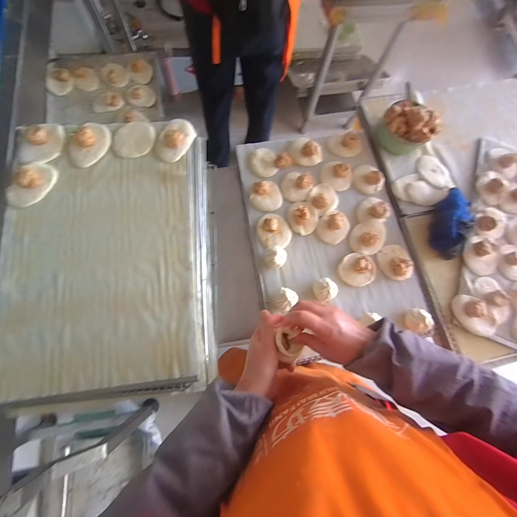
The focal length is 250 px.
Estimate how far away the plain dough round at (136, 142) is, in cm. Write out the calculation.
Endpoints: (112, 140), (155, 140)
True size ≈ 10.4 cm
Apparent size = 155 - 112 = 43 px
Depth = focal length · true size / apparent size = 250 · 10.4 / 43 = 60.5 cm
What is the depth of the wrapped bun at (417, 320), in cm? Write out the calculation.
Endpoints: (403, 322), (434, 322)
True size ≈ 7.3 cm
Apparent size = 434 - 403 = 31 px
Depth = focal length · true size / apparent size = 250 · 7.3 / 31 = 58.9 cm
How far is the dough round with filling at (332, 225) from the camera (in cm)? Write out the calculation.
Endpoints: (320, 240), (345, 215)
True size ≈ 9.3 cm
Apparent size = √((345 - 320)² + (240 - 215)²) = 35 px
Depth = focal length · true size / apparent size = 250 · 9.3 / 35 = 66.4 cm
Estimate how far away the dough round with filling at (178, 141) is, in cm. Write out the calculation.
Endpoints: (187, 120), (162, 160)
True size ≈ 11.5 cm
Apparent size = √((187 - 162)² + (160 - 120)²) = 47 px
Depth = focal length · true size / apparent size = 250 · 11.5 / 47 = 61.2 cm
